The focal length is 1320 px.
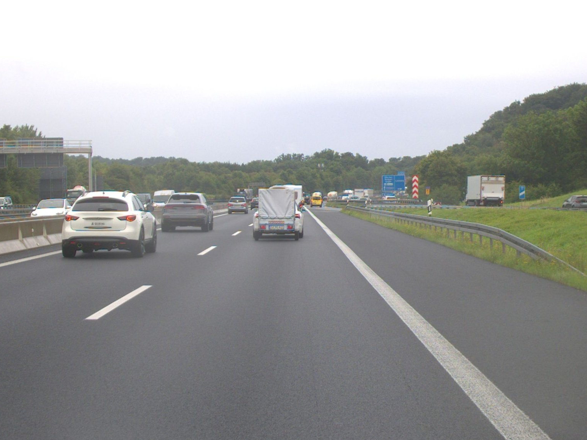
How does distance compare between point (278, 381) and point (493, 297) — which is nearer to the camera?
point (278, 381)

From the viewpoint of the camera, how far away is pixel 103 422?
8.90m

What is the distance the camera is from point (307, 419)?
8918 mm

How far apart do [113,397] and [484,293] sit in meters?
11.7

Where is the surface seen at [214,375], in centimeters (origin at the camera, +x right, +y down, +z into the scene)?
(-67, 131, 1120)

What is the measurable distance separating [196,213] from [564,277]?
32860 mm

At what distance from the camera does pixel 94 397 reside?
32.5ft

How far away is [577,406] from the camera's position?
9721mm

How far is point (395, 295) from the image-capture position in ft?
65.6

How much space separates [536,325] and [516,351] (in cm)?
286

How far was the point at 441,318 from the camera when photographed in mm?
16151

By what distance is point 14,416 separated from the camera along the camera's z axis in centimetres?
911

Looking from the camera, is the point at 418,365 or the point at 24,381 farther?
the point at 418,365

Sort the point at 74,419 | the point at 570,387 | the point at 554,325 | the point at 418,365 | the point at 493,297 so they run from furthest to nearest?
the point at 493,297, the point at 554,325, the point at 418,365, the point at 570,387, the point at 74,419

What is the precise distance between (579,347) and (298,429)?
18.0 ft

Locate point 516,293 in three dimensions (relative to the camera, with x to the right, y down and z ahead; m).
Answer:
(3.49, 1.14, 20.49)

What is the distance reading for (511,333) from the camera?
47.6 ft

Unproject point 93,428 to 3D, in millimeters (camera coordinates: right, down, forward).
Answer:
(-1307, 1350, 8609)

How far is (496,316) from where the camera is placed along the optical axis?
16736mm

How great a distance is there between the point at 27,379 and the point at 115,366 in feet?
2.82

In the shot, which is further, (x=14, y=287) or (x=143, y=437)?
(x=14, y=287)

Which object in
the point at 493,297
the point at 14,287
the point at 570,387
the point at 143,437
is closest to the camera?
the point at 143,437

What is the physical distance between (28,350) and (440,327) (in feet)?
15.8
